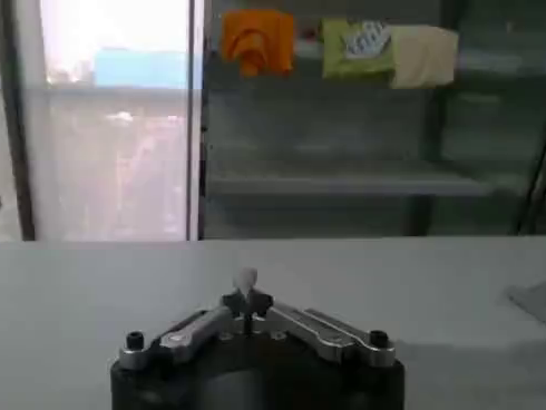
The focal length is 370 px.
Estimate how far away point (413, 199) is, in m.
1.486
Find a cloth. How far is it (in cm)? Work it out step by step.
Position in the image: (257, 36)
Opposite edges: (222, 42), (293, 42)
Size in the image = 293 - 222 = 71 px
Actual size ~ 17.9 cm
Distance from the camera = focal length * actual size / size in the image = 370 * 17.9 / 71 = 93.3 cm
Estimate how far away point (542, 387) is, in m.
0.266
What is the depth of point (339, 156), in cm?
135.2
